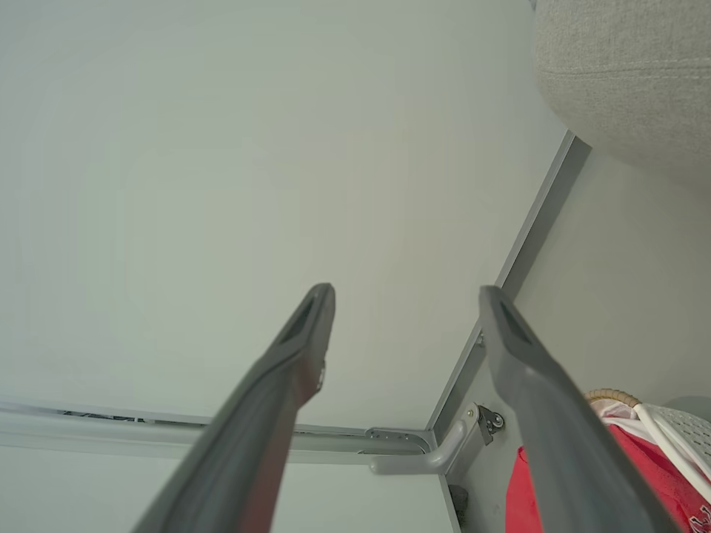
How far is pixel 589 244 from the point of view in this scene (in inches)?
23.84

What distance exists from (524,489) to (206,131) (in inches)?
26.84

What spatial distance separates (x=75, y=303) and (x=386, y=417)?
0.70m

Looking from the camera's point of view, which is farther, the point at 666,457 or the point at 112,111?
the point at 112,111

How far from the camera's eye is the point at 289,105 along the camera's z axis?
57.6 cm

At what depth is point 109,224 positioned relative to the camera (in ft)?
2.09

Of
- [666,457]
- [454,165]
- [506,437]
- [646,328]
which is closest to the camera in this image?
[666,457]

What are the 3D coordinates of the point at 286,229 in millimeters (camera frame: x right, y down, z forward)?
(-121, -67, 669)

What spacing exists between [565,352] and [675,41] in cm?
56.7

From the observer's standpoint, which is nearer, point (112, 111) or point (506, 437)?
point (112, 111)

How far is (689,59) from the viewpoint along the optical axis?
6.33 inches

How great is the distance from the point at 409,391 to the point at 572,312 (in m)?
0.43

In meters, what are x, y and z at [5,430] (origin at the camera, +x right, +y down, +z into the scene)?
(-0.625, 0.294, 0.682)

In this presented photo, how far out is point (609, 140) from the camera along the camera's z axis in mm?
277

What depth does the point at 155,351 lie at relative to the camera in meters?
0.77

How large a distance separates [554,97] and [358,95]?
13.35 inches

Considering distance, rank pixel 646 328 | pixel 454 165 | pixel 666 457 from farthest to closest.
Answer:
1. pixel 454 165
2. pixel 646 328
3. pixel 666 457

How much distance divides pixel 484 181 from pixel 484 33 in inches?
9.24

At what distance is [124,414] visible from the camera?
0.84 meters

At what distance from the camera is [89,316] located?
0.71 meters

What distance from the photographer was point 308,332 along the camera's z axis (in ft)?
0.30

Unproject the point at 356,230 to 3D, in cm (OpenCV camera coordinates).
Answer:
(0.4, -6.6, 67.8)

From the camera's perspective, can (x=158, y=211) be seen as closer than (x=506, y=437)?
Yes
